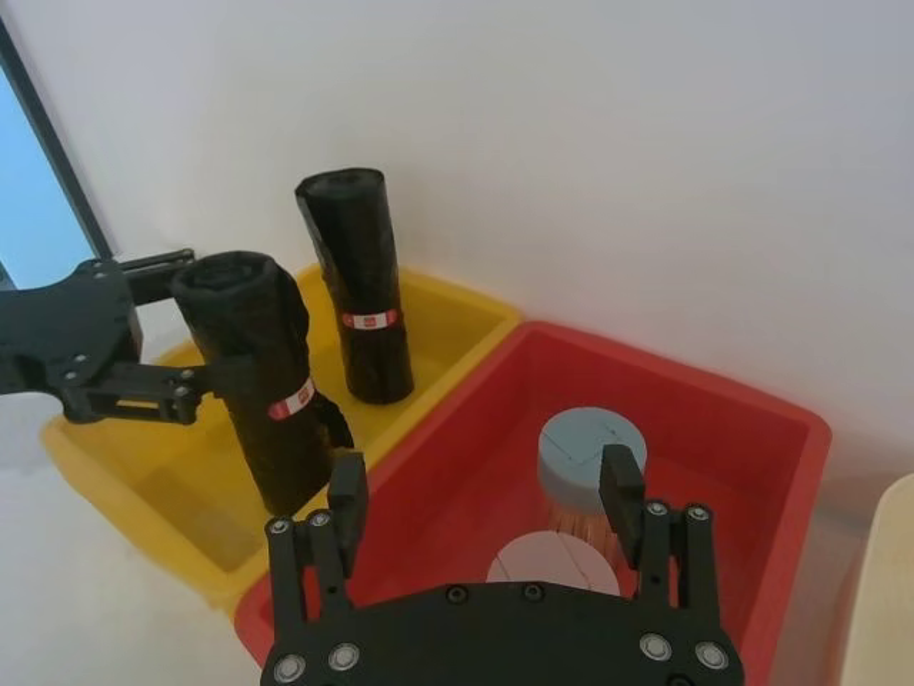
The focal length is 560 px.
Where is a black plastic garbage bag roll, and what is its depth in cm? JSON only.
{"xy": [340, 203], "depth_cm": 28.7}
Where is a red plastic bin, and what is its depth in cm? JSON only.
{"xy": [454, 492], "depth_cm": 32.2}
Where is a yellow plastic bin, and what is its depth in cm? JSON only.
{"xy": [173, 485], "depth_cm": 34.7}
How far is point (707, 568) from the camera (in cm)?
13.3
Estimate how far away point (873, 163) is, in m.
0.214
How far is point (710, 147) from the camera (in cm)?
24.1
